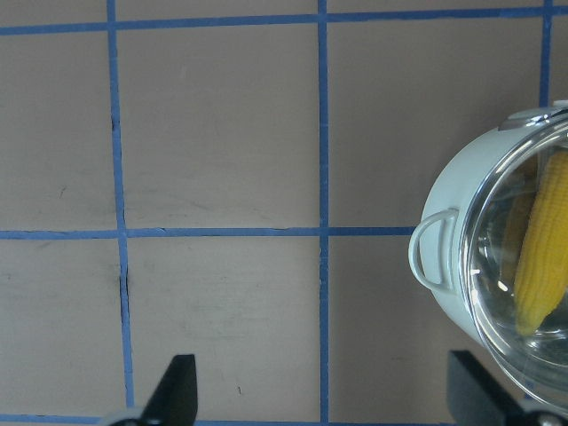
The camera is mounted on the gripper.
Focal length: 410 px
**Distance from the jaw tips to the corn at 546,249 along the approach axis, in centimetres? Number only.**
21.8

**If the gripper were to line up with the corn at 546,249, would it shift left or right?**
right

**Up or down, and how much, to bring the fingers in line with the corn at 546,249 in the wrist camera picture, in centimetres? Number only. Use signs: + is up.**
0.2

